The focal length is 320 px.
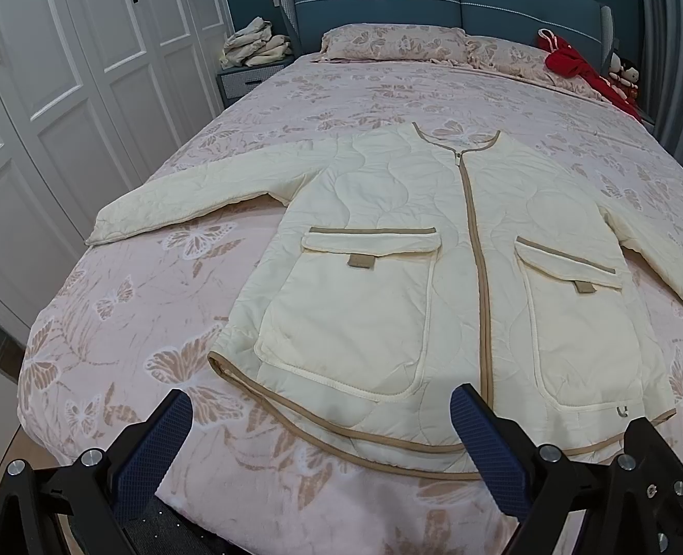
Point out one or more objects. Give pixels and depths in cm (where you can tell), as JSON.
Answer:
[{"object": "blue headboard", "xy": [448, 6]}, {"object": "pink butterfly bedspread", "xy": [138, 290], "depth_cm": 37.5}, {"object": "red garment", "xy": [577, 68]}, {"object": "cream quilted jacket", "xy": [401, 249], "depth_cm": 36.2}]

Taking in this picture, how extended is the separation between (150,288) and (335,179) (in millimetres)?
314

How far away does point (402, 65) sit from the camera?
114.2 centimetres

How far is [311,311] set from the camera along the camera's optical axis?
311 mm

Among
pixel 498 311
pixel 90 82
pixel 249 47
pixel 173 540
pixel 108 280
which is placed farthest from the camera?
pixel 249 47

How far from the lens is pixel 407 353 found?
0.28 meters

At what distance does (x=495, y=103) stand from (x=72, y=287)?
3.944 ft

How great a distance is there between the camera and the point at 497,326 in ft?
0.95

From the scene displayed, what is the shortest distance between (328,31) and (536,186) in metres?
1.57

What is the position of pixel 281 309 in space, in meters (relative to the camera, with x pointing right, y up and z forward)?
(-0.060, -0.032, 0.313)

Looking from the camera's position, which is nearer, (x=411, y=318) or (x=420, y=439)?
(x=420, y=439)

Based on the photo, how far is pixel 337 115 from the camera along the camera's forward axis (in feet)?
2.48

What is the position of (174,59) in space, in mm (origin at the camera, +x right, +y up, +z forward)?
(-814, 1130, 1163)

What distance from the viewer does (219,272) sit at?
391mm

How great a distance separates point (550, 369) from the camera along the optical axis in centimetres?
24.8

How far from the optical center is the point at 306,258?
36.2 centimetres

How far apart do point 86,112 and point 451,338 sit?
1.32 m

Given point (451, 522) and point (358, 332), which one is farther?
point (358, 332)
